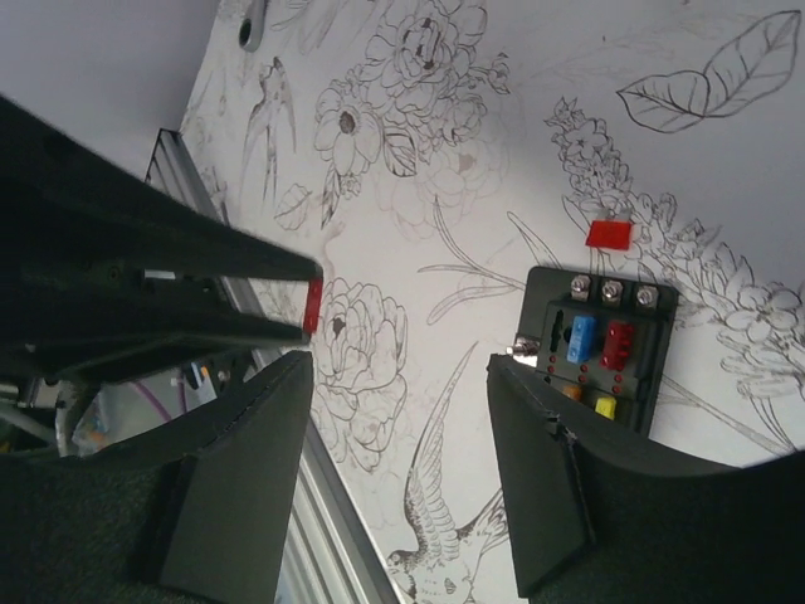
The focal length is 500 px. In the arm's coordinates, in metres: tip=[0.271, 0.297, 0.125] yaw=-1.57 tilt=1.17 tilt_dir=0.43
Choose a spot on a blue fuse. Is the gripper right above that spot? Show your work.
Blue fuse: pixel (582, 336)
Spot straight below the gripper: (554, 363)
Gap right in the picture ≈ 0.019 m
Gap up in the picture ≈ 0.010 m
Picture right, in the arm's axes = (cos(yaw), sin(yaw)) = (cos(-1.57), sin(-1.57)) = (0.001, -1.000)
Picture up, in the arm's axes = (-sin(yaw), cos(yaw)) = (1.000, 0.001)
Move = gap right * picture right + gap up * picture up = 0.019 * (0.001, -1.000) + 0.010 * (1.000, 0.001) = (0.010, -0.019) m
Target = tip + move = (0.271, 0.297) + (0.010, -0.019) = (0.281, 0.278) m
Length of the move = sqrt(0.010^2 + (-0.019)^2) = 0.021 m
Lined up (within 0.02 m)? 0.021 >= 0.02, so no
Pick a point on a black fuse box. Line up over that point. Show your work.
Black fuse box: pixel (624, 324)
Spot straight below the gripper: (554, 363)
Gap right in the picture ≈ 0.034 m
Gap up in the picture ≈ 0.015 m
Picture right, in the arm's axes = (cos(yaw), sin(yaw)) = (cos(-1.57), sin(-1.57)) = (0.001, -1.000)
Picture up, in the arm's axes = (-sin(yaw), cos(yaw)) = (1.000, 0.001)
Move = gap right * picture right + gap up * picture up = 0.034 * (0.001, -1.000) + 0.015 * (1.000, 0.001) = (0.015, -0.034) m
Target = tip + move = (0.271, 0.297) + (0.015, -0.034) = (0.286, 0.263) m
Length of the move = sqrt(0.015^2 + (-0.034)^2) = 0.037 m
Lined up before moving (within 0.02 m)? 0.037 >= 0.02, so no
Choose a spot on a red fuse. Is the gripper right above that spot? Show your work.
Red fuse: pixel (616, 352)
Spot straight below the gripper: (554, 363)
Gap right in the picture ≈ 0.032 m
Gap up in the picture ≈ 0.004 m
Picture right, in the arm's axes = (cos(yaw), sin(yaw)) = (cos(-1.57), sin(-1.57)) = (0.001, -1.000)
Picture up, in the arm's axes = (-sin(yaw), cos(yaw)) = (1.000, 0.001)
Move = gap right * picture right + gap up * picture up = 0.032 * (0.001, -1.000) + 0.004 * (1.000, 0.001) = (0.004, -0.032) m
Target = tip + move = (0.271, 0.297) + (0.004, -0.032) = (0.275, 0.265) m
Length of the move = sqrt(0.004^2 + (-0.032)^2) = 0.032 m
Lined up (within 0.02 m)? 0.032 >= 0.02, so no
